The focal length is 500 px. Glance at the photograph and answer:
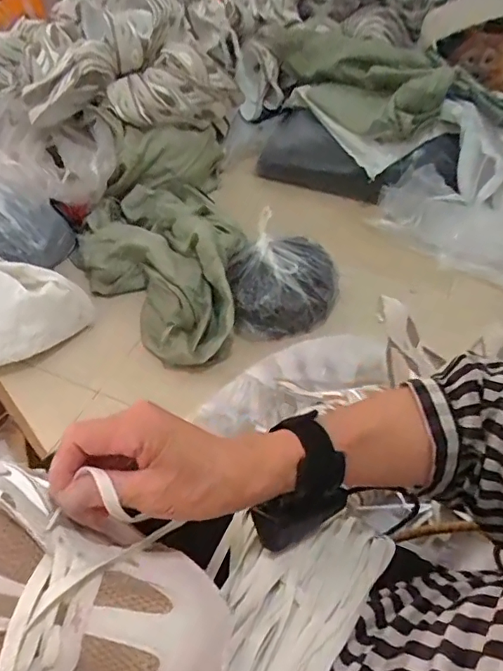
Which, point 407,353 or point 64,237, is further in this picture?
point 64,237

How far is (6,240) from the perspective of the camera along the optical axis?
3.740 feet

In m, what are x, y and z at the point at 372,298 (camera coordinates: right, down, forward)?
(0.283, -0.086, 1.174)

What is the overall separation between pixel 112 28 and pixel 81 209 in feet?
1.66

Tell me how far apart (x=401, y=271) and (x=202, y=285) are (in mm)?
510

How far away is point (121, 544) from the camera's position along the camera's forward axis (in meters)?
0.32

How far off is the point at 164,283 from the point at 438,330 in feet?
2.32

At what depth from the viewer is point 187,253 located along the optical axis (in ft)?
3.69

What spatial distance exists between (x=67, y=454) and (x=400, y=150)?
115.4 cm

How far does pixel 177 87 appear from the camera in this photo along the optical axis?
4.450 ft

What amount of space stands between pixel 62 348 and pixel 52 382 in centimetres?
9.4

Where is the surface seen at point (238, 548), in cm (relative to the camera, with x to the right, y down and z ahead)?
(-1.0, 16.2, 38.2)

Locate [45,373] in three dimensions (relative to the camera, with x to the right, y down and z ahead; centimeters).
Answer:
(-43.7, 8.1, 106.6)

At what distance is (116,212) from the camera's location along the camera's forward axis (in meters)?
1.34

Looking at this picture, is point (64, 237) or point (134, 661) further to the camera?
point (64, 237)

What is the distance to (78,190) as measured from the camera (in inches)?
48.94

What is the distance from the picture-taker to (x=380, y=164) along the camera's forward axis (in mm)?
1257

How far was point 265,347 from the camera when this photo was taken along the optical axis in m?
1.13

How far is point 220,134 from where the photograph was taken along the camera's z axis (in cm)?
153.8

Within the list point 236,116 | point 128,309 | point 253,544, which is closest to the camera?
point 253,544

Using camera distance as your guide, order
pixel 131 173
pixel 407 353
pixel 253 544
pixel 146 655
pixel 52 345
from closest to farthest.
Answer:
pixel 146 655 → pixel 253 544 → pixel 407 353 → pixel 52 345 → pixel 131 173

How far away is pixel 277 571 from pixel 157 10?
5.194 ft

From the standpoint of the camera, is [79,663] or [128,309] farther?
[128,309]
